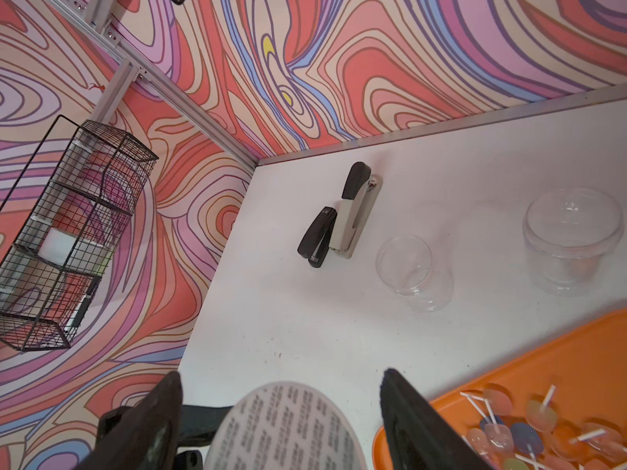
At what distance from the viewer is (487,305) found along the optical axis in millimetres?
337

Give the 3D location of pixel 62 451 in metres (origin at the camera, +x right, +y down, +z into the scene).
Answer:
(-0.542, 0.438, 0.509)

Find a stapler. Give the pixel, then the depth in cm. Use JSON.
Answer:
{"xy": [343, 215], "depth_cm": 45.9}

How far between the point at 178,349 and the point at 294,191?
51.3cm

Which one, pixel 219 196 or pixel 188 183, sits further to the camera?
pixel 219 196

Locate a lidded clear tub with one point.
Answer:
(571, 244)

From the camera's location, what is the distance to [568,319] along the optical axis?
297mm

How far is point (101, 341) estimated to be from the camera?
55.3 cm

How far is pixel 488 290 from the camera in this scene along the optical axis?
0.343 meters

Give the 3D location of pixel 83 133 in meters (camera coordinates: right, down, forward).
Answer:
(-0.466, -0.191, 0.482)

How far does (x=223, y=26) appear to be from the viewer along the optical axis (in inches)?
17.89

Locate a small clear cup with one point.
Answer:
(414,273)

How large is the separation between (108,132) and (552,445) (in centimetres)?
74.2

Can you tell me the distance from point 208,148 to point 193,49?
9.57 inches

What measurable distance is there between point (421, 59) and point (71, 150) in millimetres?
647

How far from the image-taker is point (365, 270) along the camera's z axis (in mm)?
445

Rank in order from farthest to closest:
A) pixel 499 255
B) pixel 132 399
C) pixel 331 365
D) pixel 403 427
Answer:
pixel 132 399
pixel 331 365
pixel 499 255
pixel 403 427

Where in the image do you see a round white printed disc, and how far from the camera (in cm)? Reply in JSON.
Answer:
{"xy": [283, 427], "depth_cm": 8.6}

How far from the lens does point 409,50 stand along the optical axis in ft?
1.346

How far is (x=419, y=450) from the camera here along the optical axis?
2.94 inches

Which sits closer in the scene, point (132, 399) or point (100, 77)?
point (100, 77)
